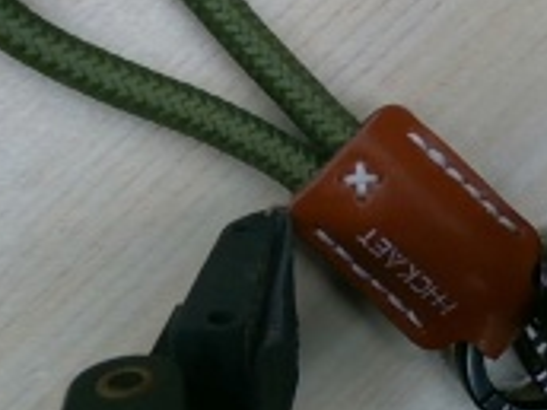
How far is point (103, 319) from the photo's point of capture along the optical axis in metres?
0.107

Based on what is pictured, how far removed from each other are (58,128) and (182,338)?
0.050 metres

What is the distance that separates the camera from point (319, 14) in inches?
4.13

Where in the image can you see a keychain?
(418, 249)

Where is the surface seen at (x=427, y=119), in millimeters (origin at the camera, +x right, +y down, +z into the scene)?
(24, -14, 107)

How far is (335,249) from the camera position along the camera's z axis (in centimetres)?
9.9

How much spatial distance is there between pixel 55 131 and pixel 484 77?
0.066m

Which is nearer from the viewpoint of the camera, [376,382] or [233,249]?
[233,249]

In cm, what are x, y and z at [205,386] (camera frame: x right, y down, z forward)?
(-0.6, 1.7, 6.7)

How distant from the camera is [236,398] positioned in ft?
0.220

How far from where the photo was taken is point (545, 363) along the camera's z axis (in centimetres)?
10.2

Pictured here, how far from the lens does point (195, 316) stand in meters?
0.069

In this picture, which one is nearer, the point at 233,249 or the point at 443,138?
the point at 233,249

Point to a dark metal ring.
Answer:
(507, 402)

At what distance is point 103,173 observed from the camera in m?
0.106

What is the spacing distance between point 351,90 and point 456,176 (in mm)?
22

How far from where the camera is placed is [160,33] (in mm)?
105
